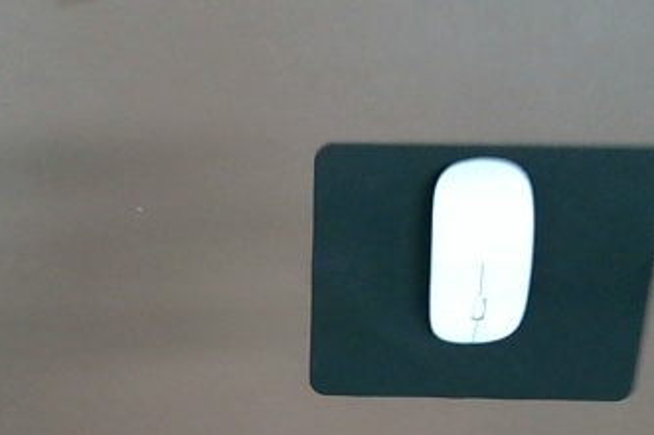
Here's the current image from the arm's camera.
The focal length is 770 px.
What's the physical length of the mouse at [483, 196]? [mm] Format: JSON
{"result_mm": 111}

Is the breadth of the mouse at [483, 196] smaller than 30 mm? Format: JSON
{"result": false}

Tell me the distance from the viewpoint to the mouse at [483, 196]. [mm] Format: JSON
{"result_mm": 438}

